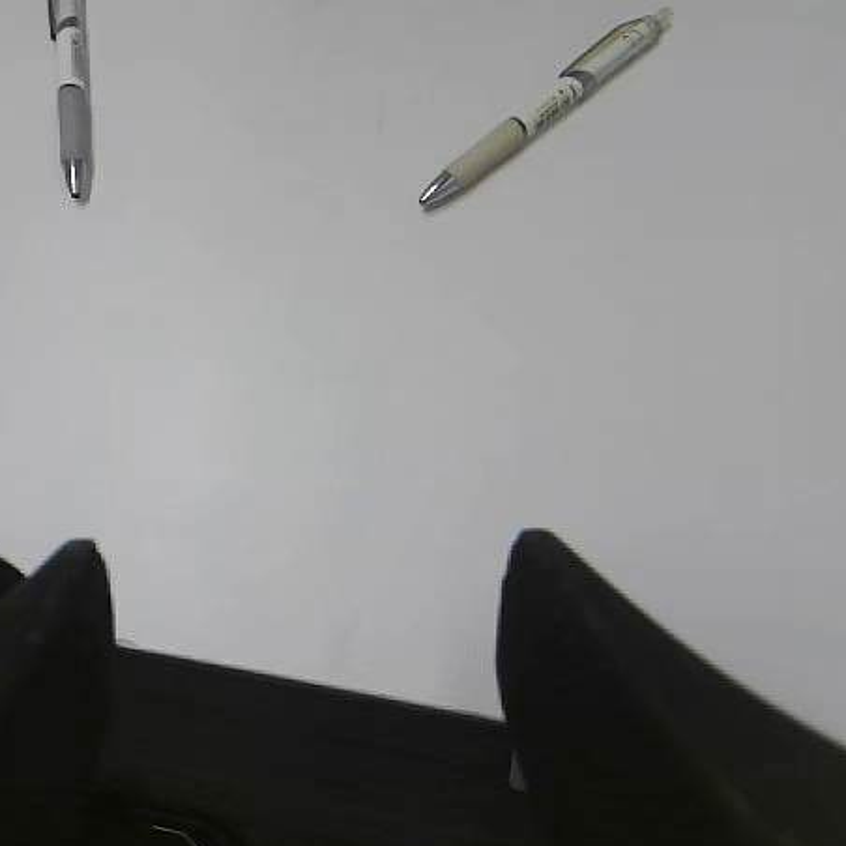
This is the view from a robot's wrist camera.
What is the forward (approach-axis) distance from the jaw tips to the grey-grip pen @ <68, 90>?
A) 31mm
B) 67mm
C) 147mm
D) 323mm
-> D
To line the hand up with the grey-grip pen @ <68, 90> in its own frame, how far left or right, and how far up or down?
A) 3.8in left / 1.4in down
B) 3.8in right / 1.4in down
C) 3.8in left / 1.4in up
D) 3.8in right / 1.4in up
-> C
